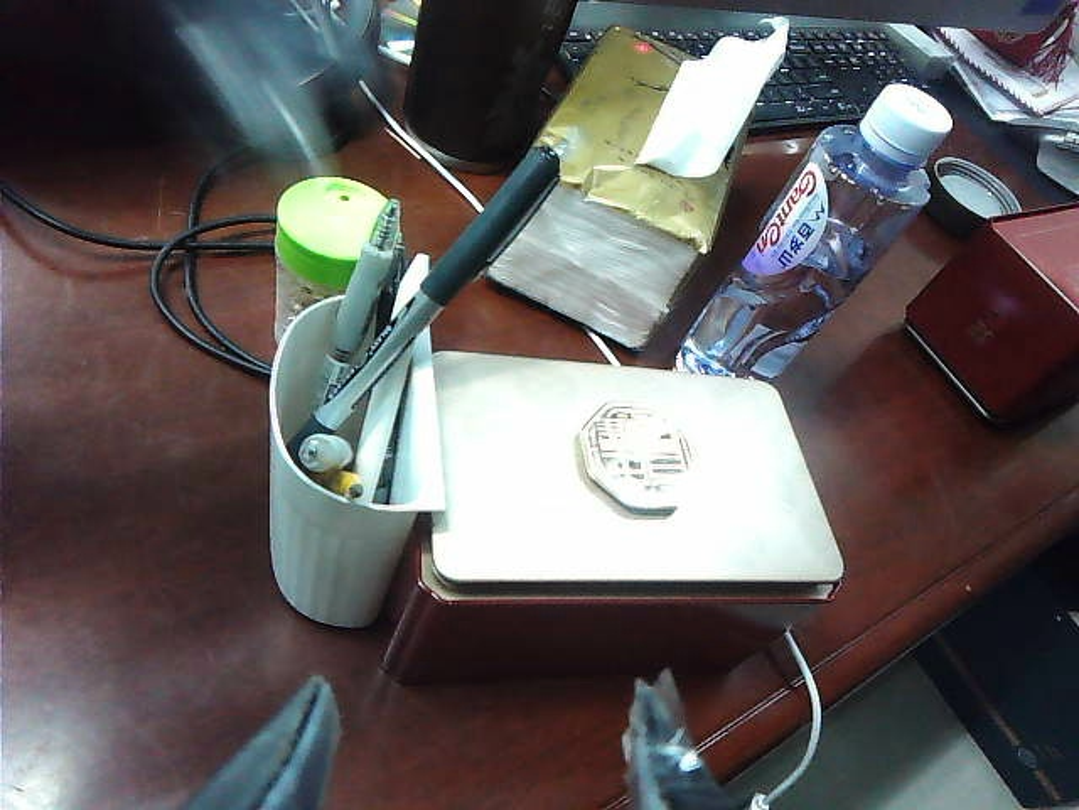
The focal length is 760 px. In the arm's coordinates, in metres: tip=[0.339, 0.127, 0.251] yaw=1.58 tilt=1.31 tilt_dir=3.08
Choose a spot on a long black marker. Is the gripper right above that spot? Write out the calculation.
Long black marker: pixel (452, 267)
Spot straight below the gripper: below the picture
Gap right in the picture ≈ -0.011 m
Gap up in the picture ≈ 0.158 m
Picture right, in the arm's axes = (cos(yaw), sin(yaw)) = (cos(1.58), sin(1.58)) = (-0.009, 1.000)
Picture up, in the arm's axes = (-sin(yaw), cos(yaw)) = (-1.000, -0.009)
Move = gap right * picture right + gap up * picture up = -0.011 * (-0.009, 1.000) + 0.158 * (-1.000, -0.009) = (-0.158, -0.012) m
New position = tip + move = (0.339, 0.127) + (-0.158, -0.012) = (0.181, 0.115) m
Distance to move = sqrt((-0.158)^2 + (-0.012)^2) = 0.158 m
Lined up (within 0.02 m)? 0.158 >= 0.02, so no
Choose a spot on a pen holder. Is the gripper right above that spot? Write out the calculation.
Pen holder: pixel (343, 513)
Spot straight below the gripper: below the picture
Gap right in the picture ≈ -0.029 m
Gap up in the picture ≈ 0.092 m
Picture right, in the arm's axes = (cos(yaw), sin(yaw)) = (cos(1.58), sin(1.58)) = (-0.009, 1.000)
Picture up, in the arm's axes = (-sin(yaw), cos(yaw)) = (-1.000, -0.009)
Move = gap right * picture right + gap up * picture up = -0.029 * (-0.009, 1.000) + 0.092 * (-1.000, -0.009) = (-0.092, -0.030) m
New position = tip + move = (0.339, 0.127) + (-0.092, -0.030) = (0.247, 0.097) m
Distance to move = sqrt((-0.092)^2 + (-0.030)^2) = 0.097 m
Lined up (within 0.02 m)? 0.097 >= 0.02, so no
